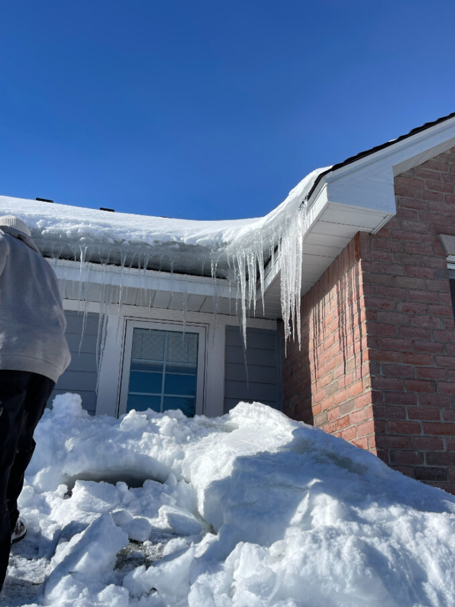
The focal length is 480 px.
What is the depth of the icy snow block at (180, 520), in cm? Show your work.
Opposite edges: (158, 513), (203, 530)
Actual size ≈ 24.8 cm
Size in pixels = √((203 − 158)² + (530 − 513)²) = 48 px
Depth = focal length × actual size / size in pixels = 480 × 24.8 / 48 = 248.0 cm
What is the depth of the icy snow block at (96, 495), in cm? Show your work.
Opposite edges: (71, 495), (119, 500)
Actual size ≈ 27.8 cm
Size in pixels = √((119 − 71)² + (500 − 495)²) = 48 px
Depth = focal length × actual size / size in pixels = 480 × 27.8 / 48 = 278.0 cm
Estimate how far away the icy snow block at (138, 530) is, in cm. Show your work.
Opposite edges: (121, 527), (151, 527)
Actual size ≈ 14.2 cm
Size in pixels = 151 − 121 = 30 px
Depth = focal length × actual size / size in pixels = 480 × 14.2 / 30 = 227.2 cm
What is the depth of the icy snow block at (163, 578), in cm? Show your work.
Opposite edges: (123, 586), (194, 558)
Actual size ≈ 28.8 cm
Size in pixels = √((194 − 123)² + (586 − 558)²) = 76 px
Depth = focal length × actual size / size in pixels = 480 × 28.8 / 76 = 181.9 cm
